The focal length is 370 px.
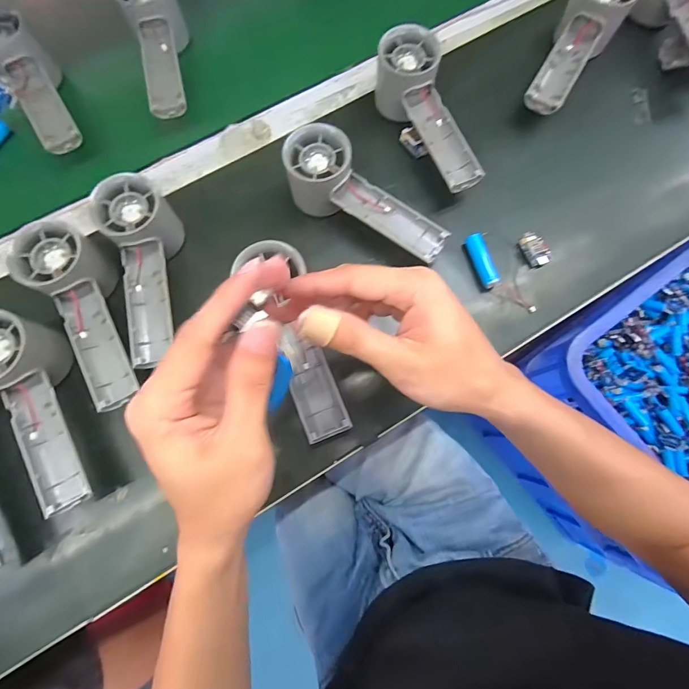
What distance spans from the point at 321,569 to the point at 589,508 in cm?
28.0

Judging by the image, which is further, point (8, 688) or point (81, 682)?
point (81, 682)

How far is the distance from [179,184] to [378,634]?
44.9 centimetres

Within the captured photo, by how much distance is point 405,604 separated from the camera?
1.088 feet

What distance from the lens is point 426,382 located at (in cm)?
20.1

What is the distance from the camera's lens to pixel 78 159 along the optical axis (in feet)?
1.389

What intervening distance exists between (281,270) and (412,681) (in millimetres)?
323

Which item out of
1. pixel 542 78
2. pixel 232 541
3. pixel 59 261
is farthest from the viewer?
pixel 542 78

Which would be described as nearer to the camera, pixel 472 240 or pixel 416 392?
pixel 416 392

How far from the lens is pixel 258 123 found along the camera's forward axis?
0.381 metres

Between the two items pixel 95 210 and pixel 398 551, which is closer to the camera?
pixel 95 210

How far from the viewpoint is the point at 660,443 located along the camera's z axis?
546mm

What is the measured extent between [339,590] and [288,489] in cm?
18.3

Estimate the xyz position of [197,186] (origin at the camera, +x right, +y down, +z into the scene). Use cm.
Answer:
(-14.7, -15.8, 36.6)

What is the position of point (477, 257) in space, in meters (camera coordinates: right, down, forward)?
(0.123, -0.080, 0.337)

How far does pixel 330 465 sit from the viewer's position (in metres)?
0.308

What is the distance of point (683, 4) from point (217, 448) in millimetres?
593

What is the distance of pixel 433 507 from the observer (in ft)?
1.335

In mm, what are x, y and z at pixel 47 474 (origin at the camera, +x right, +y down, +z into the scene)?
(-224, 98, 276)

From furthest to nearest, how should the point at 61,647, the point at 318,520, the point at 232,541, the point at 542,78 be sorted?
the point at 61,647
the point at 318,520
the point at 542,78
the point at 232,541

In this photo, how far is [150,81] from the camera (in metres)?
0.361

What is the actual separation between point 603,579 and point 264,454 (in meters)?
0.393

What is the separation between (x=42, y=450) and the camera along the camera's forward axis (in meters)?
0.281
